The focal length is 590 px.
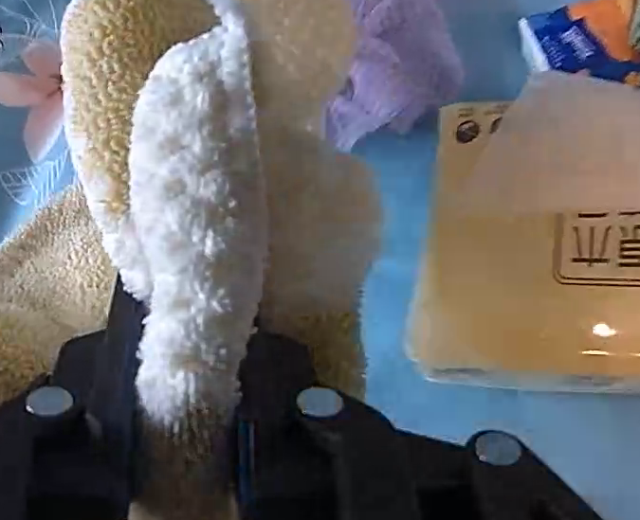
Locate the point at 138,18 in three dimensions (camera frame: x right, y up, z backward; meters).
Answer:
(-0.035, 0.047, -0.103)

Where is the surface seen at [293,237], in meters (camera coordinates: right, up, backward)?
(-0.004, 0.004, -0.097)

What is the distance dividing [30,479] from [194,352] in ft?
0.096

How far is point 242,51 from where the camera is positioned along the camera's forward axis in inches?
3.50

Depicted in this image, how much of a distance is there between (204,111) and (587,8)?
20.7 centimetres

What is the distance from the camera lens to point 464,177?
18.1 centimetres

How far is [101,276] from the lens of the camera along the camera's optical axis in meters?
0.125

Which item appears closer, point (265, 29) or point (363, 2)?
point (265, 29)

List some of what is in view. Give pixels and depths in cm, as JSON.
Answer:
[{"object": "tissue pack", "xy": [601, 273], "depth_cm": 15.4}, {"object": "purple cloth", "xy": [401, 63], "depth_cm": 23.2}]

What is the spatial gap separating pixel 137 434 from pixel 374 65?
187 mm

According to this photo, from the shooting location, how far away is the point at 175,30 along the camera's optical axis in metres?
0.103

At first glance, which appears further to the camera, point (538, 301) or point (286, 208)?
point (538, 301)

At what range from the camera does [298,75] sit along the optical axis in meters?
0.101

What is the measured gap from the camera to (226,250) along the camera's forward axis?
8.4cm

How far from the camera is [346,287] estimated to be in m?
0.107

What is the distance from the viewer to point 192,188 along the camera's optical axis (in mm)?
87

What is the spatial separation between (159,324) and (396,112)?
160mm

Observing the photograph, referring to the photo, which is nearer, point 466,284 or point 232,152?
point 232,152
